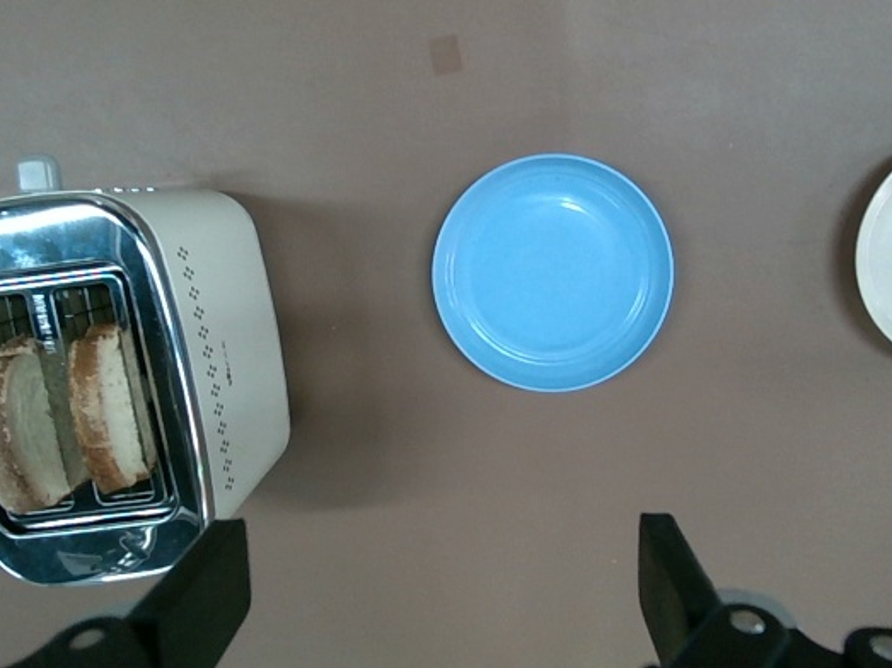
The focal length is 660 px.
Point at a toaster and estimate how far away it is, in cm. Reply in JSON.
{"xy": [164, 264], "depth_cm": 40.0}
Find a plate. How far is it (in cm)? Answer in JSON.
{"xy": [555, 258], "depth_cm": 56.0}
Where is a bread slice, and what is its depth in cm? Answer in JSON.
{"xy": [103, 377], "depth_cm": 37.3}
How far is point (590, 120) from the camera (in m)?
0.550
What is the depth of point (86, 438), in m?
0.358
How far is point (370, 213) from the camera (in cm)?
56.4
